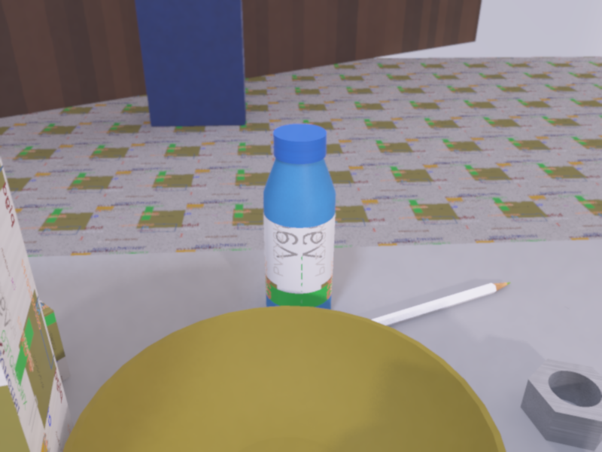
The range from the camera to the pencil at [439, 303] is 36.3 centimetres.
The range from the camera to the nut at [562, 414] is 26.5 centimetres.
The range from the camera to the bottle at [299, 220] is 31.2 centimetres.
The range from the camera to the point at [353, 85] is 381.2 centimetres.
